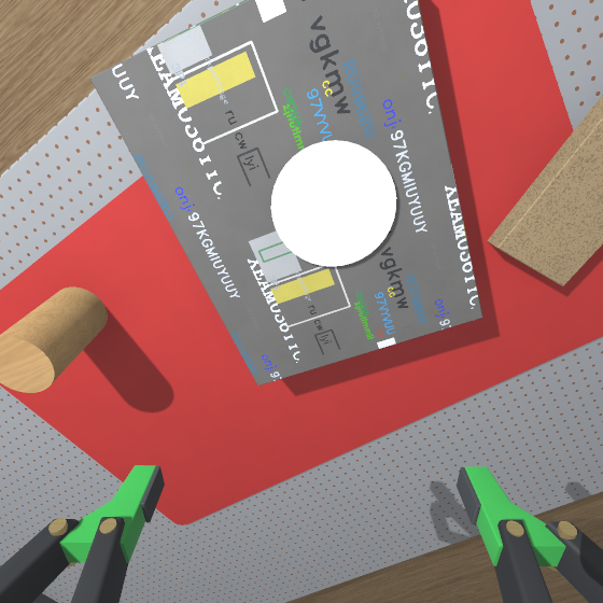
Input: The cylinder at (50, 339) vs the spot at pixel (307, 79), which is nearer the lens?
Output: the spot at pixel (307, 79)
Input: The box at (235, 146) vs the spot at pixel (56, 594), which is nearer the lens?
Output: the box at (235, 146)
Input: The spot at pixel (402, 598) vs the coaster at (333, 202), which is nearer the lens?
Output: the coaster at (333, 202)
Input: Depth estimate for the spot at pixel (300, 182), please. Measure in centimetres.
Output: 26.1 cm
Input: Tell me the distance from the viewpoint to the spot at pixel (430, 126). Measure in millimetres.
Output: 248 mm
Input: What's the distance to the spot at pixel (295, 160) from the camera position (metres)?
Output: 0.255 m
